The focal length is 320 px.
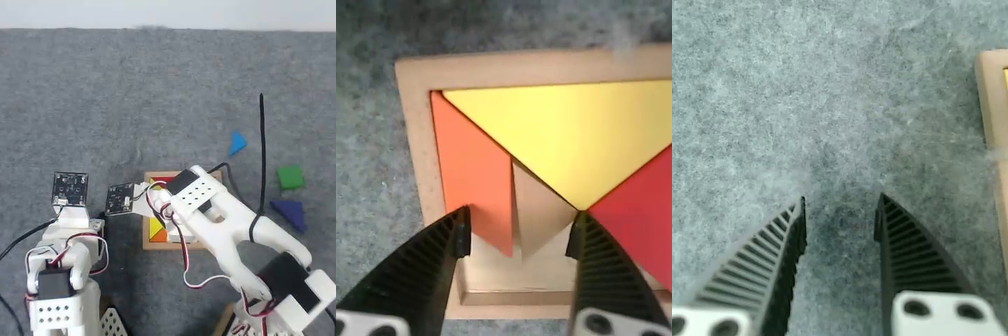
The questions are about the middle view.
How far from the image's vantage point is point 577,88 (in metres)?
0.108

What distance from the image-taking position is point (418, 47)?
0.351ft

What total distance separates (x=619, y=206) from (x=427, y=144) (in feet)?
0.257

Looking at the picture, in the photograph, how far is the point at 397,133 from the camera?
0.122m

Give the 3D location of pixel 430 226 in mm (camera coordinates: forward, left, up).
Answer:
(109, 26, -20)

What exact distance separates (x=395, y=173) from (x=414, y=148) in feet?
0.070

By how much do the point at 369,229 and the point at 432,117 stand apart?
68mm

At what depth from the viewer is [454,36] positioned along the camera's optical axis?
106 millimetres

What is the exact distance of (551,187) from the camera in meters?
0.127

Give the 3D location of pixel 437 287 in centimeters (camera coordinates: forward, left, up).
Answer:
(8.9, 1.9, -3.4)

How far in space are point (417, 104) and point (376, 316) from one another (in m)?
0.066

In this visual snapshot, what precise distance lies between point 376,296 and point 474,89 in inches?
2.71

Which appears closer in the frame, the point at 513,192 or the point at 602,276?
the point at 602,276

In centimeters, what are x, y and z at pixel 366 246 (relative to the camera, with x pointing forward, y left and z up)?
(14.8, 6.5, -3.7)

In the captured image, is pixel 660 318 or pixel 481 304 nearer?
pixel 660 318

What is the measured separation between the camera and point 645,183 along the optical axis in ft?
0.409

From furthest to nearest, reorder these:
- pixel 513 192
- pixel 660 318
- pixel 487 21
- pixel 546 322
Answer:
pixel 546 322 > pixel 513 192 > pixel 487 21 > pixel 660 318

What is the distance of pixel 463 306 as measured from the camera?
156mm

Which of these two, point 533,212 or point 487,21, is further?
point 533,212

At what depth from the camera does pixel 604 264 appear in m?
0.096

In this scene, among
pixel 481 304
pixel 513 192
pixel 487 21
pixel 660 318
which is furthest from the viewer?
pixel 481 304

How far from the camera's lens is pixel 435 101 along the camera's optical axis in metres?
0.107
